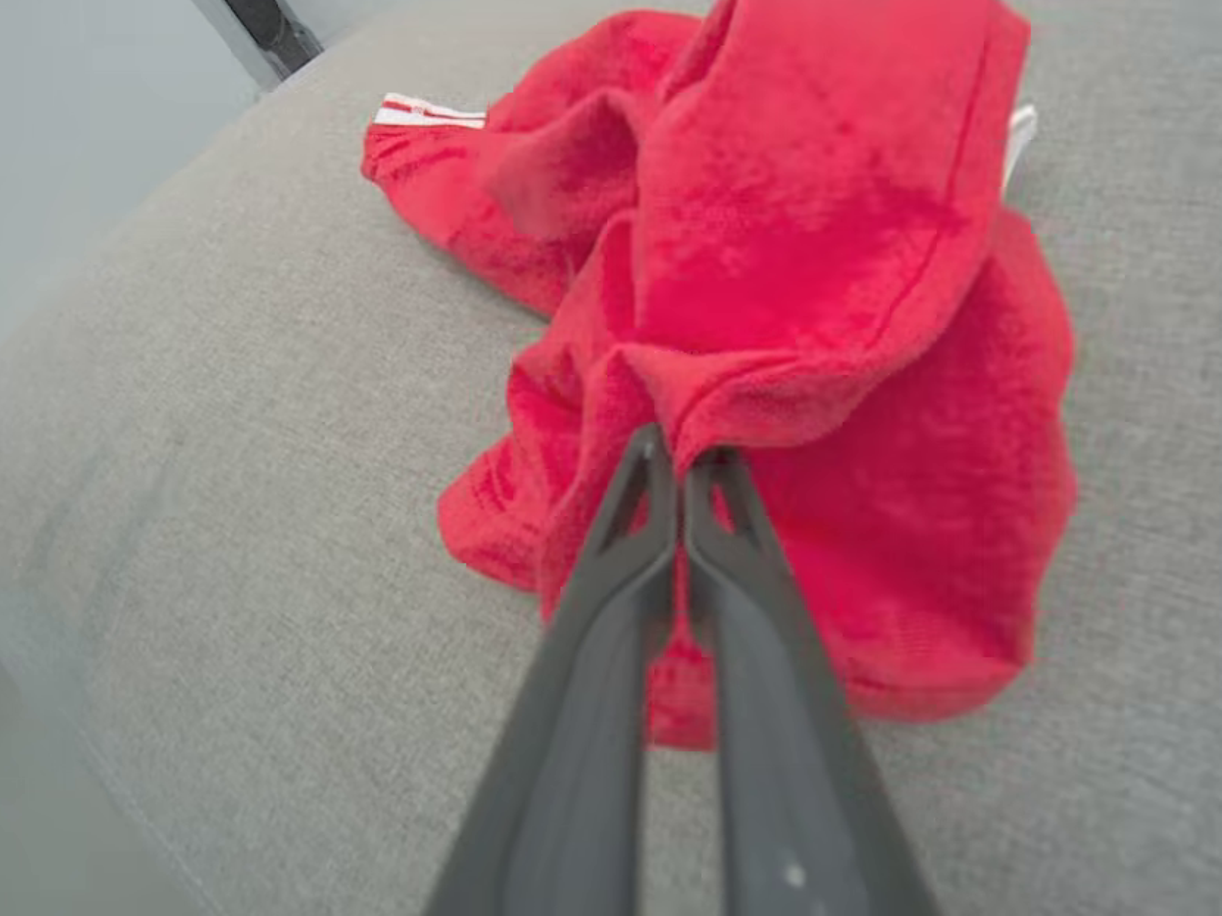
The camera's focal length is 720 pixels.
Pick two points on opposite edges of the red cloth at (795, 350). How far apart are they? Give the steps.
Actual size ≈ 12.7 cm
Edges: (508, 392), (1063, 312)
Apparent size = √((1063 - 508)² + (392 - 312)²) = 561 px
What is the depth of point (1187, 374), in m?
0.18
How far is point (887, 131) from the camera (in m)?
0.11
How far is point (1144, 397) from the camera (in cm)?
17.8
